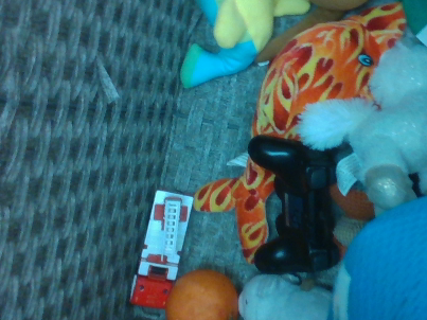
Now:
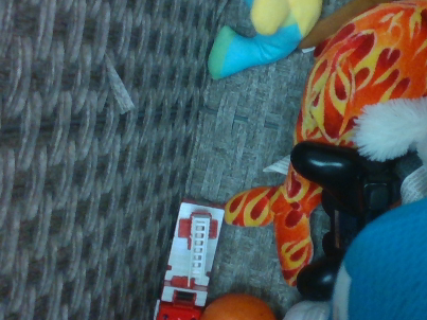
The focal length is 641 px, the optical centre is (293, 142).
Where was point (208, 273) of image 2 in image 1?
[178, 252]
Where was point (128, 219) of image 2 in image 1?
[112, 197]
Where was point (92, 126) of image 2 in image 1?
[85, 111]
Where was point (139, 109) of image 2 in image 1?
[122, 104]
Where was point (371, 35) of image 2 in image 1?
[310, 47]
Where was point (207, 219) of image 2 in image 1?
[178, 203]
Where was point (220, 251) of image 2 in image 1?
[190, 235]
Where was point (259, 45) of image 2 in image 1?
[222, 58]
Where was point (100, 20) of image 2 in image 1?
[93, 28]
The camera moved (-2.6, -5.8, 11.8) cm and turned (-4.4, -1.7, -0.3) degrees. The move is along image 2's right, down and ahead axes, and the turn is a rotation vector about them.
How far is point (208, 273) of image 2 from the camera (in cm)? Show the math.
Match in image 1: (178, 252)
Lens distortion: small
Corrected for the turn = (178, 252) rotated by (4.4, 1.7, 0.3) degrees = (198, 201)
Disparity in y = 201 - 273 = -72 px
Pixels from centre = 201 - 142 = 59 px
Depth = (focal length * move down - pixels from centre * move ahead) / disparity = (641 * (-5.8) - 59 * 11.8) / (-72) = (-3717.8 - 696.2) / (-72) = -4414 / (-72) = 61.3 cm
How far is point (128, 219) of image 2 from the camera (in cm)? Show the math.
Match in image 1: (112, 197)
Lens distortion: small
Corrected for the turn = (112, 197) rotated by (4.4, 1.7, 0.3) degrees = (133, 147)
Disparity in y = 147 - 219 = -72 px
Pixels from centre = 147 - 142 = 5 px
Depth = (focal length * move down - pixels from centre * move ahead) / disparity = (641 * (-5.8) - 5 * 11.8) / (-72) = (-3717.8 - 59) / (-72) = -3776.8 / (-72) = 52.5 cm
